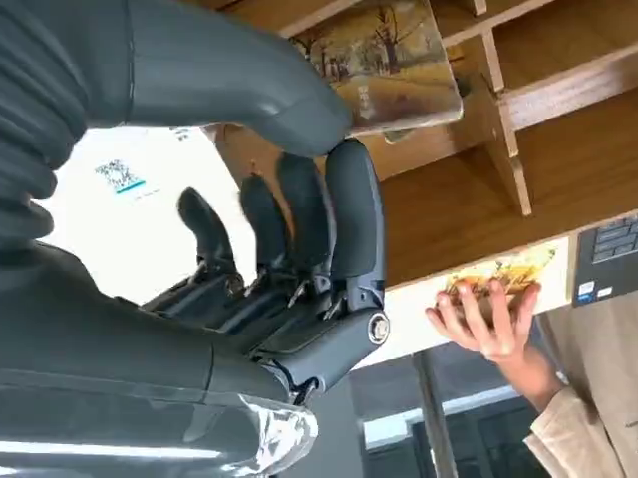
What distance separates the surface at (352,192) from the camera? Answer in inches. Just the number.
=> 5.3
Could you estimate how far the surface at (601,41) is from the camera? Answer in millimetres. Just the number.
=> 150
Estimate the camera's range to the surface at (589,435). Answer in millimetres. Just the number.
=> 619
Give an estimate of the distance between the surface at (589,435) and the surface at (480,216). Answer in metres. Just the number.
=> 0.620
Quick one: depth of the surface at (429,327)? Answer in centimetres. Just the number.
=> 53.7
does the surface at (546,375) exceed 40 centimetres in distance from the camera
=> yes
